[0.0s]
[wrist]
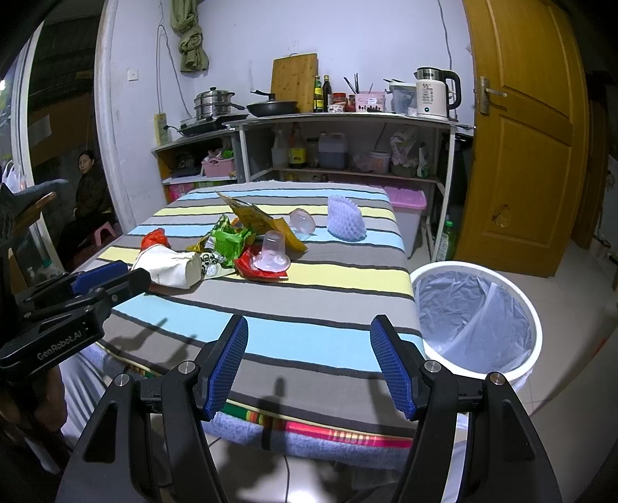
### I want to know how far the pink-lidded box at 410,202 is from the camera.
Roughly 1.028 m.

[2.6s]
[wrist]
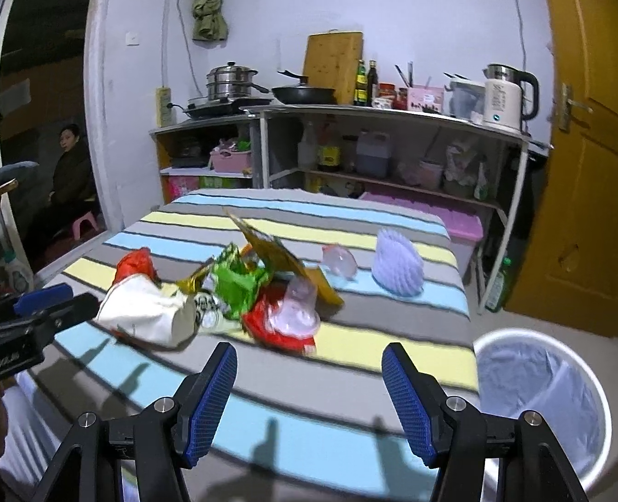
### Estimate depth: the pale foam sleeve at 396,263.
Roughly 0.285 m.

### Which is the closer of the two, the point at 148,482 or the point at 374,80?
The point at 148,482.

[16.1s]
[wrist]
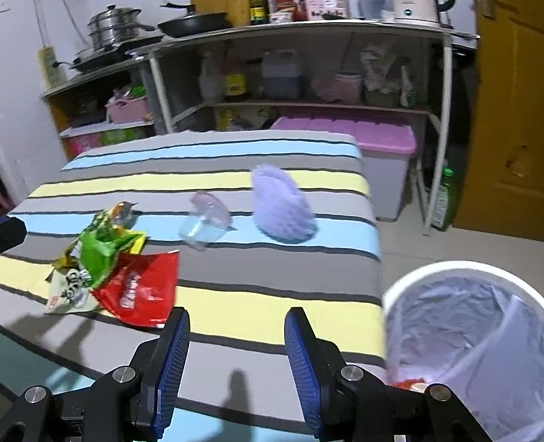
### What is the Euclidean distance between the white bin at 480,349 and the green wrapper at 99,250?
Roughly 0.442 m.

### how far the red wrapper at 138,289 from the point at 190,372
Roughly 0.093 m.

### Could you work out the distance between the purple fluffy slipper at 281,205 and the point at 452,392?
Roughly 0.206 m.

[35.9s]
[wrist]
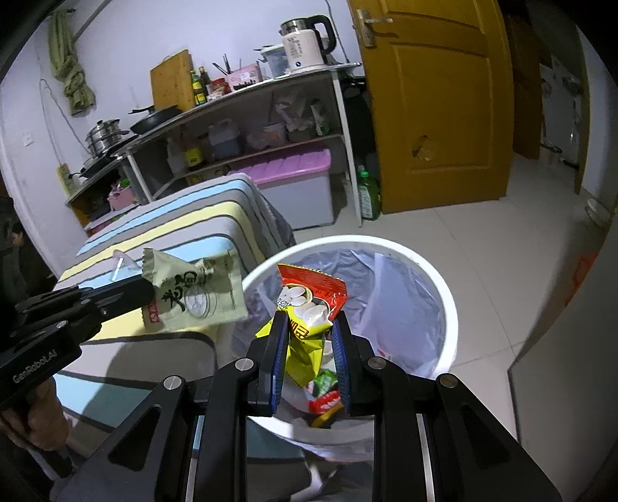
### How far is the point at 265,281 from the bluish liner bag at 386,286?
Roughly 0.155 m.

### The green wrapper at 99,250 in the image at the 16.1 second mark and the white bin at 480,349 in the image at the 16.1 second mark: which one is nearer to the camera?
The green wrapper.

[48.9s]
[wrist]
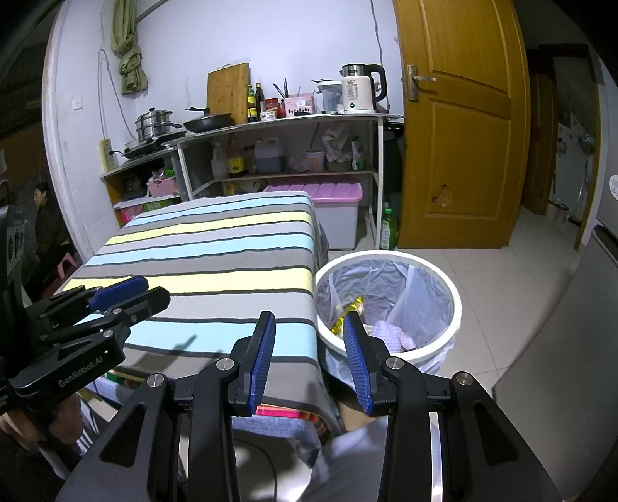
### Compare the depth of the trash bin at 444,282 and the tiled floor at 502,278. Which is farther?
The tiled floor.

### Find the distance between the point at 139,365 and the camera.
Roughly 0.208 m.

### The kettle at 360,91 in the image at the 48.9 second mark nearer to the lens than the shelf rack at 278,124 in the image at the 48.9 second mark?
Yes.

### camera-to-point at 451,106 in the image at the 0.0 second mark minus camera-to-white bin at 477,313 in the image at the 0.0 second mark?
Roughly 0.335 m.

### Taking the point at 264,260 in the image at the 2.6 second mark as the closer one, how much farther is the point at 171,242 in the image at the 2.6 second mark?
Roughly 0.142 m.

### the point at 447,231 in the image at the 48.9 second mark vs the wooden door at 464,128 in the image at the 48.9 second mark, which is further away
The point at 447,231 in the image at the 48.9 second mark.

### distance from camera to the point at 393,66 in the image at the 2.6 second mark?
Roughly 1.120 m.

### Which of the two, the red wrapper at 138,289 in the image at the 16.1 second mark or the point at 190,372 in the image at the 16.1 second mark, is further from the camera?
The red wrapper at 138,289 in the image at the 16.1 second mark.

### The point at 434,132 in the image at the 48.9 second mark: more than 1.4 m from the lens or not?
No.

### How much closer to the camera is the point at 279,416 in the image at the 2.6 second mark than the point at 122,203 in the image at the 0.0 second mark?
0.999 m.

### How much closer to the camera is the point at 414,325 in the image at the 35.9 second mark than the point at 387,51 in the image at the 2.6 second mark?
0.839 m.

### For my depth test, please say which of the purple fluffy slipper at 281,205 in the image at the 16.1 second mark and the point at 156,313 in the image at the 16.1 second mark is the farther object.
The purple fluffy slipper at 281,205 in the image at the 16.1 second mark.

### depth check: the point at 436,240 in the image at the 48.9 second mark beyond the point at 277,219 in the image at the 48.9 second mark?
Yes.

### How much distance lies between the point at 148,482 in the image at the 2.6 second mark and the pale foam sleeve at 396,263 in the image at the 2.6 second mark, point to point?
Roughly 0.280 m.

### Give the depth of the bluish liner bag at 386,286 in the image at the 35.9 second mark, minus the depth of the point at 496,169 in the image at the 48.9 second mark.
-0.630 m.

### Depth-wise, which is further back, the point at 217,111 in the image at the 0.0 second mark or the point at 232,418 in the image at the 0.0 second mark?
The point at 217,111 in the image at the 0.0 second mark.

